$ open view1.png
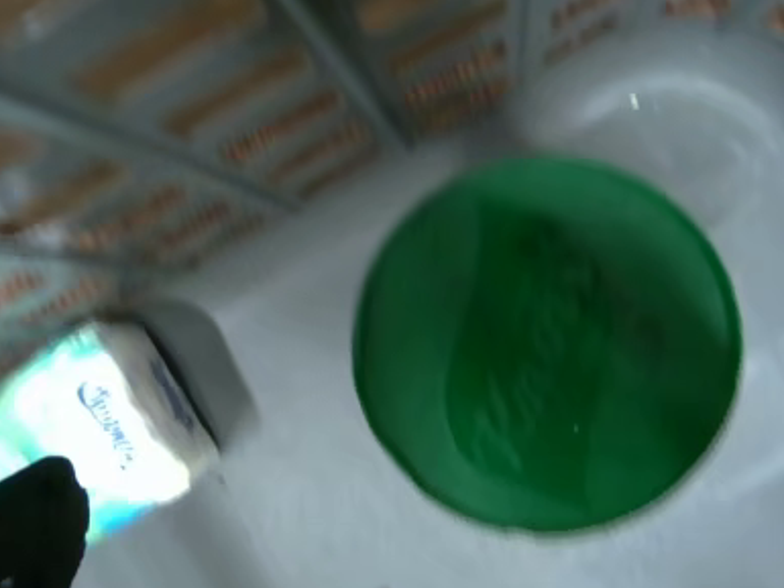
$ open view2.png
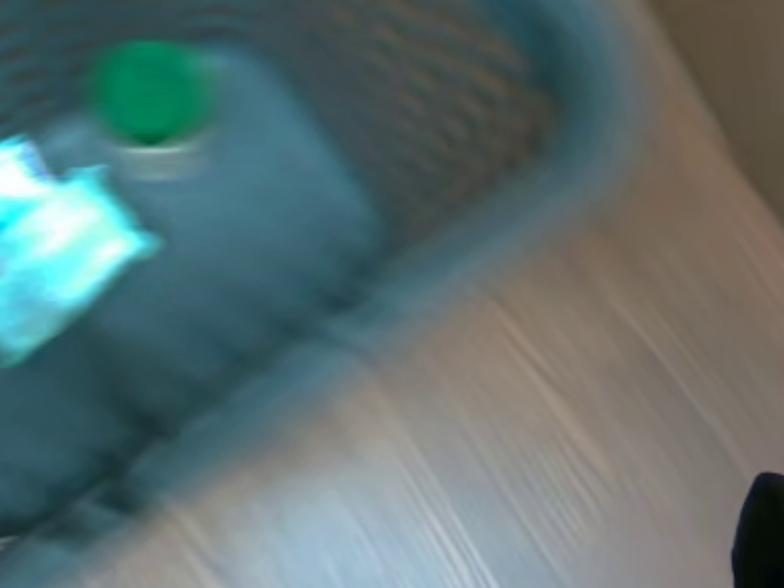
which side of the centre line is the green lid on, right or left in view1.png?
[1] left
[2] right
2
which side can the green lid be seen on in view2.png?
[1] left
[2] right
1
